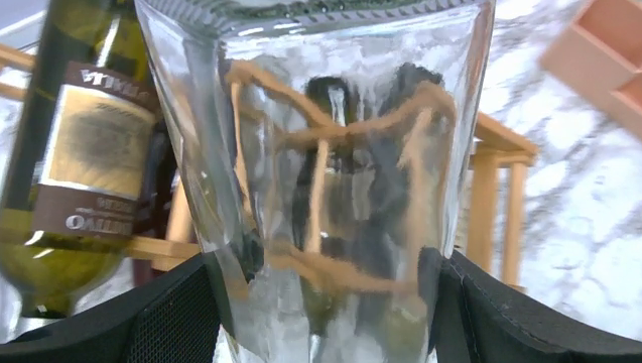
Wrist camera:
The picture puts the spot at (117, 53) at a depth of 11.0 in.
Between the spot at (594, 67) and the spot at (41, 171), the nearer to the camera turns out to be the spot at (41, 171).
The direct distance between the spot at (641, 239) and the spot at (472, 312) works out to 19.6 in.
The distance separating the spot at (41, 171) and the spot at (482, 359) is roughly 10.2 in.
